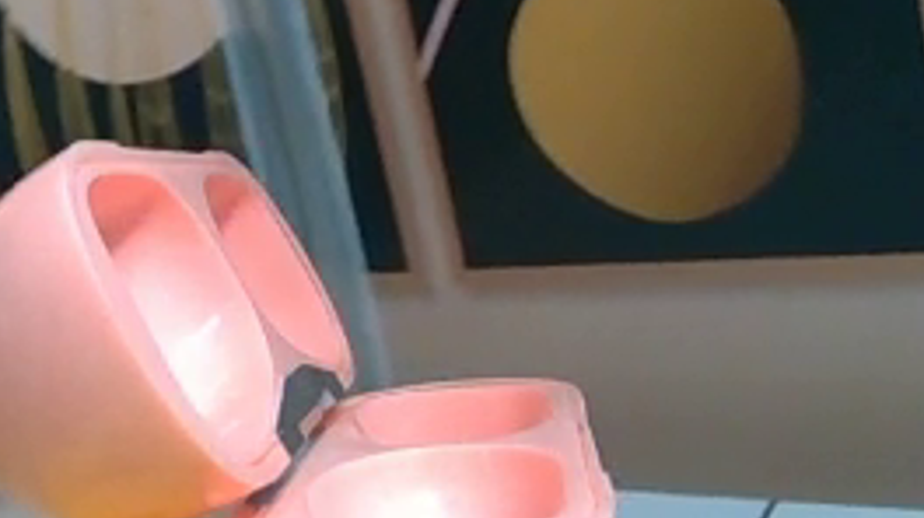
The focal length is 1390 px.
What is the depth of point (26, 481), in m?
0.078
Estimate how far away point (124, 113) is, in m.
0.821
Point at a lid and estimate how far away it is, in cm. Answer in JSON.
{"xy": [148, 372], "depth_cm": 6.9}
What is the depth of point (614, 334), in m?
0.854
